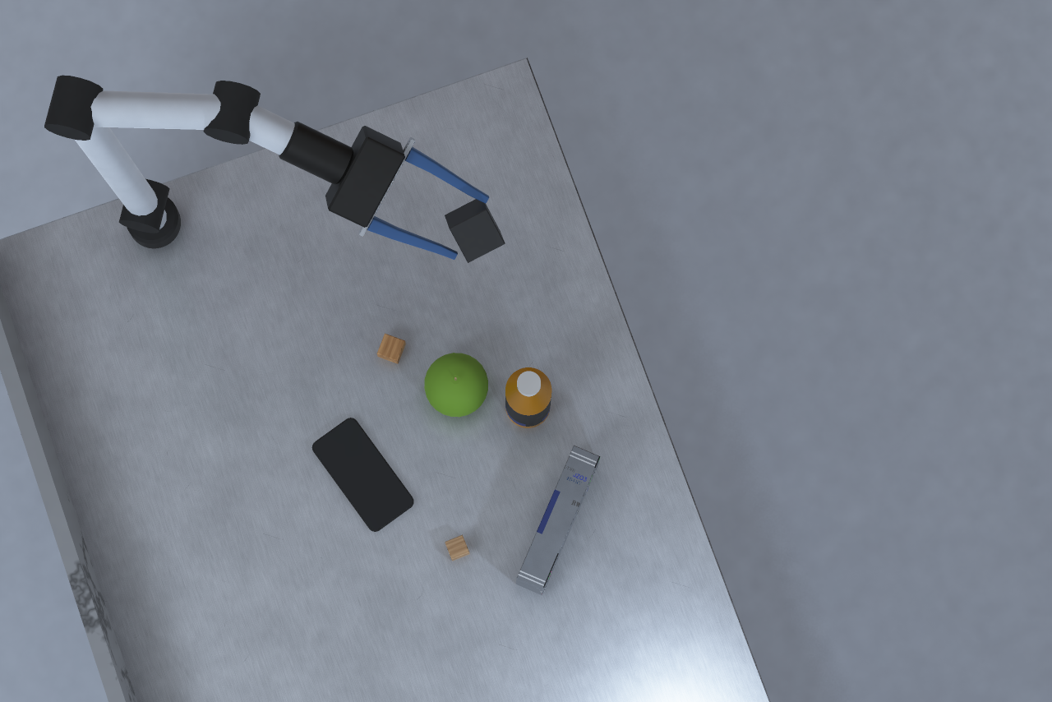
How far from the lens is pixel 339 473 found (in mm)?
3157

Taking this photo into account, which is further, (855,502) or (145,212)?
(855,502)

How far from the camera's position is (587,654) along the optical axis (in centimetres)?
312.3

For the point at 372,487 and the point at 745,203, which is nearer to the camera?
the point at 372,487

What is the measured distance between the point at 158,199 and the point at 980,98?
1.61m

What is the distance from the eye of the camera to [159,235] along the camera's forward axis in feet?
10.46

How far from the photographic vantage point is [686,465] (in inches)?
157.04

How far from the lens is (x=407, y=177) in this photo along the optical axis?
324.2cm

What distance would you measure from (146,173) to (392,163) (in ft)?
4.51

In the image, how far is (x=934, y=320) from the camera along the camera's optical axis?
4.04m

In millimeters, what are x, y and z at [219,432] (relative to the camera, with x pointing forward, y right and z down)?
(3175, -402, 107)

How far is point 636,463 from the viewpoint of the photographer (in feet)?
10.40

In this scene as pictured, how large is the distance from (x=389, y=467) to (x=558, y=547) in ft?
0.84

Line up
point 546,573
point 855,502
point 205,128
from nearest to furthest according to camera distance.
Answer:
point 205,128 → point 546,573 → point 855,502

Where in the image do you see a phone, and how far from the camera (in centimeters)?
(362, 474), 315.7 centimeters

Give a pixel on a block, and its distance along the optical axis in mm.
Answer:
[391, 348], 3174 mm

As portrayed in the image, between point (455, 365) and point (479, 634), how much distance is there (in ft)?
1.15

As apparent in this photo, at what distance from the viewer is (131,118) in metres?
2.72

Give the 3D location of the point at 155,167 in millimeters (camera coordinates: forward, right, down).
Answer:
(4079, -625, -310)
